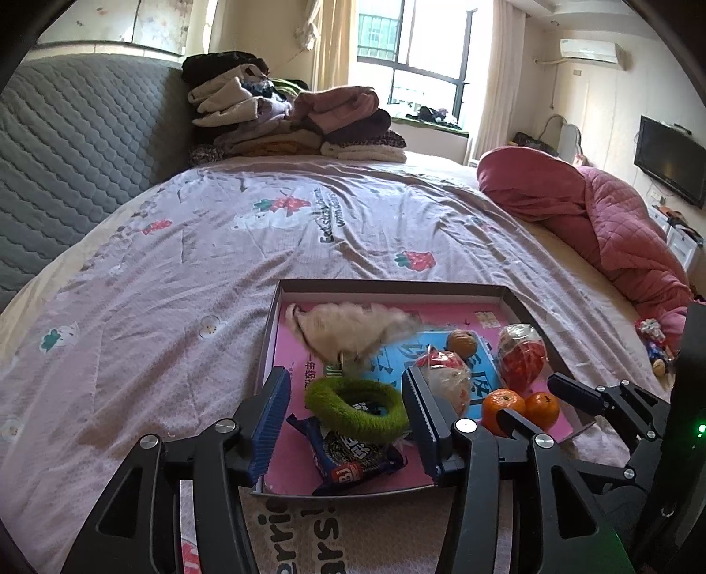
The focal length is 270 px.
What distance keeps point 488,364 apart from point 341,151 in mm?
1042

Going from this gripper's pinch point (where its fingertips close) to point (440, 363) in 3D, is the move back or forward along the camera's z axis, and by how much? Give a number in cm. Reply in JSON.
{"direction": "forward", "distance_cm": 6.2}

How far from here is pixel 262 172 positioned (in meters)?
0.699

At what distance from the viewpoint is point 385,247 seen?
43.8 centimetres

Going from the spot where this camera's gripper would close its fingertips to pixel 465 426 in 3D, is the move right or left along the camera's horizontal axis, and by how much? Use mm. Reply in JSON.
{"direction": "right", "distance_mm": 37}

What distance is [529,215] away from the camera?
68.1 cm

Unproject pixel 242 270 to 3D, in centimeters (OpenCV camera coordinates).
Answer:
(-14.2, -4.3, 34.3)

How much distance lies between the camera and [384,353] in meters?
0.263

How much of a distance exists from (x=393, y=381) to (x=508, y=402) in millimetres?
105

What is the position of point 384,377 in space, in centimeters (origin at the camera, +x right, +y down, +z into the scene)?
(3.3, 6.8, 24.1)

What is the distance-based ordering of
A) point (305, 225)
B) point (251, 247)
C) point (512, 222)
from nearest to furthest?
point (251, 247) < point (305, 225) < point (512, 222)

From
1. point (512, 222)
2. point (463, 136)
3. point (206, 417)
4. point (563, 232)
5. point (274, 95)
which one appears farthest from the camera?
point (463, 136)

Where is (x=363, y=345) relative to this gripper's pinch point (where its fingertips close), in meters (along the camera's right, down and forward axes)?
(0.011, -0.004, 0.068)

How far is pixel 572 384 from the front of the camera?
0.144 m

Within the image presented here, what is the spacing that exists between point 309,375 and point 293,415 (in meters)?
0.055

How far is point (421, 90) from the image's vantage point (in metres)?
2.553

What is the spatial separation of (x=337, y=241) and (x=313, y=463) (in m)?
0.333

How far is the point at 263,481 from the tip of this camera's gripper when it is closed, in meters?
0.105

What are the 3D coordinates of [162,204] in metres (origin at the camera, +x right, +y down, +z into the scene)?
(-0.440, -0.232, 0.504)

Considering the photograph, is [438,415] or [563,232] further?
[563,232]

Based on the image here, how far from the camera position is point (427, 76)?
7.856 ft

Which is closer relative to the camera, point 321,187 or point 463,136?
point 321,187

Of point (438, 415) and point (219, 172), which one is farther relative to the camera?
point (219, 172)

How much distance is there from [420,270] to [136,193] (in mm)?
894

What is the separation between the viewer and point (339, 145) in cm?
101.7

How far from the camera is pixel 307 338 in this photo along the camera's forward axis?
20.3cm

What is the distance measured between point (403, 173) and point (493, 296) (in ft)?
2.030
